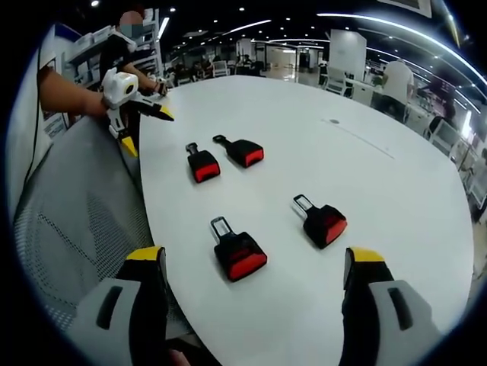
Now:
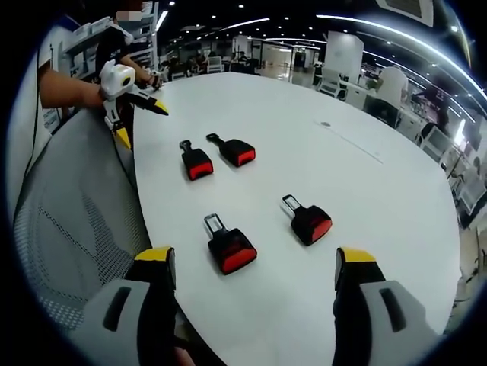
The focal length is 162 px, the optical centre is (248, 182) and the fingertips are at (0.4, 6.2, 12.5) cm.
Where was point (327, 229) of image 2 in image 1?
[342, 229]
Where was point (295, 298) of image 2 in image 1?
[309, 306]
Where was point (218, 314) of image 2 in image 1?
[226, 324]
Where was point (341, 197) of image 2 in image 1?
[354, 195]
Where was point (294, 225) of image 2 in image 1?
[307, 226]
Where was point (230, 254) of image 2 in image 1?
[238, 259]
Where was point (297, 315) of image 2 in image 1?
[311, 324]
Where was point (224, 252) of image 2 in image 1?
[232, 258]
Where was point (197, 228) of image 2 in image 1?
[203, 232]
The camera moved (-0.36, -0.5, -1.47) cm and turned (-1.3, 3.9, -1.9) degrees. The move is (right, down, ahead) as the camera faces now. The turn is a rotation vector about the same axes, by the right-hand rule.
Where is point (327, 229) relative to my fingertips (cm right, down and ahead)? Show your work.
Same point in image 1: (342, 229)
Lens distortion: too large to triangulate
Depth ≈ 21.7 cm
Right of the camera ≈ 12.1 cm
Down from the camera ≈ 7.1 cm
Offset = (right, down, depth) - fingertips = (12.1, 7.1, 21.7) - (0.4, 6.2, 12.5) = (11.7, 0.9, 9.2) cm
Would the fingertips close on that exact spot? no
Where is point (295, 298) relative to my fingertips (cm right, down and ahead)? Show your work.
Same point in image 1: (309, 306)
Lens distortion: too large to triangulate
Depth ≈ 15.8 cm
Right of the camera ≈ 6.0 cm
Down from the camera ≈ 14.6 cm
Offset = (right, down, depth) - fingertips = (6.0, 14.6, 15.8) - (0.4, 6.2, 12.5) = (5.6, 8.4, 3.3) cm
Would the fingertips close on that exact spot? no
